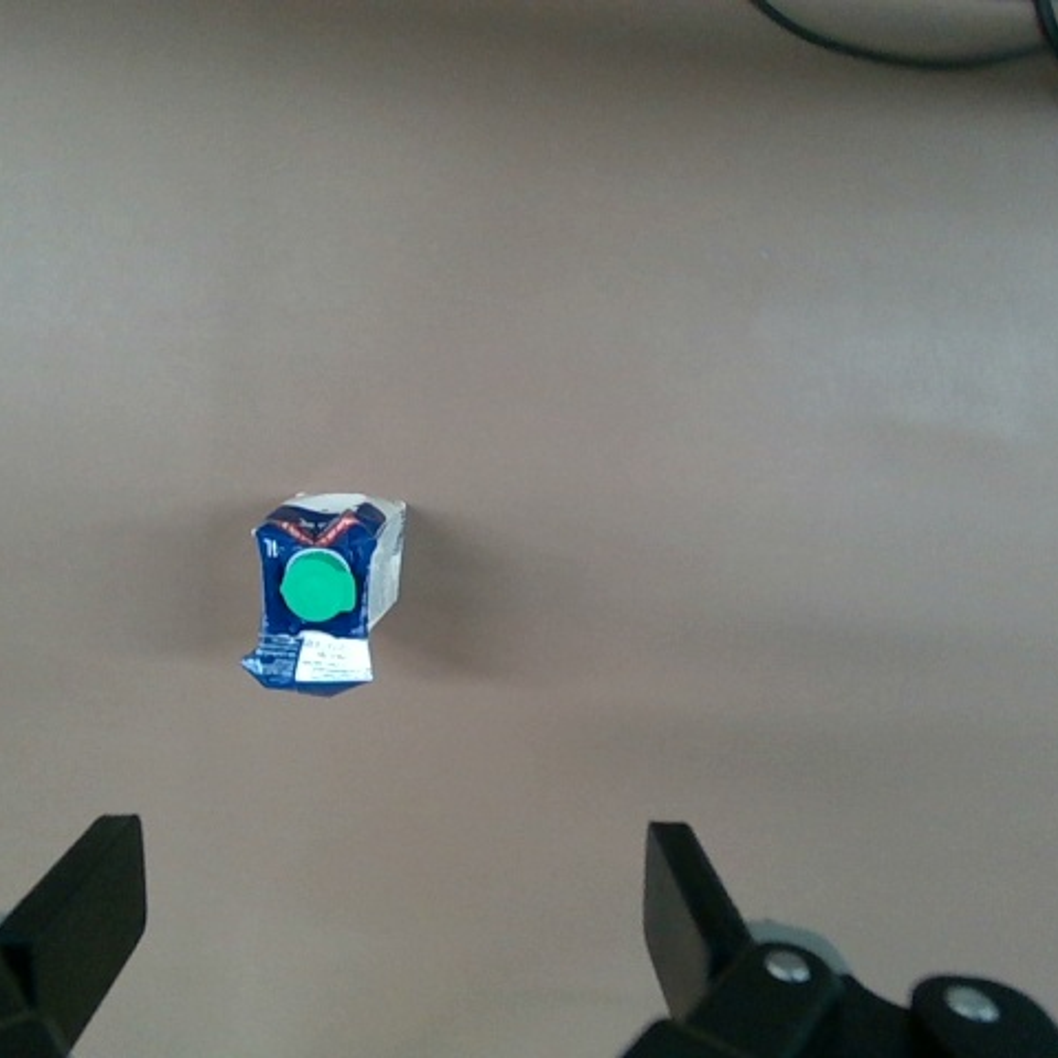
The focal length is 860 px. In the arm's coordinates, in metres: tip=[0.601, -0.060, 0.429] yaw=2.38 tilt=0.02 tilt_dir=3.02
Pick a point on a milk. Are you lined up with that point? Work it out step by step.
Milk: pixel (327, 598)
Spot straight below the gripper: (428, 554)
Offset right in the picture ≈ -0.045 m
Offset up in the picture ≈ 0.005 m, after correcting for the viewing angle (in raw pixels, the point is below the landing spot)
Picture right, in the arm's axes = (cos(yaw), sin(yaw)) = (cos(2.38), sin(2.38)) = (-0.724, 0.690)
Picture up, in the arm's axes = (-sin(yaw), cos(yaw)) = (-0.690, -0.724)
Move = offset right × picture right + offset up × picture up = -0.045 × (-0.724, 0.690) + 0.005 × (-0.690, -0.724) = (0.029, -0.035) m
New position = tip + move = (0.601, -0.060) + (0.029, -0.035) = (0.630, -0.095) m
Length of the move = √(0.029² + (-0.035)²) = 0.045 m
Lined up (within 0.02 m)? 0.045 ≥ 0.02, so no
